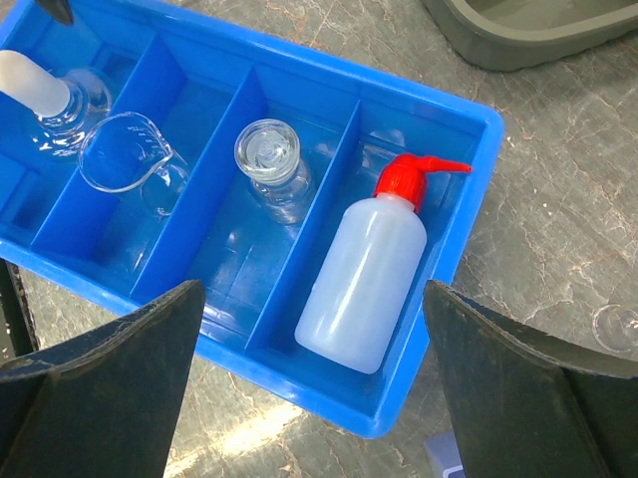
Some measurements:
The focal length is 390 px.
(1) how far away is point x=216, y=407 from point x=421, y=412
(Unit: centimeters) A rough figure will do.
Solution: 15 centimetres
(2) Between point x=169, y=60 and point x=96, y=90, how far is it (centimeters)? A rough figure will do.
Solution: 6 centimetres
(3) Is it the case that point x=92, y=277 lies farther from the camera than point x=169, y=60?
Solution: no
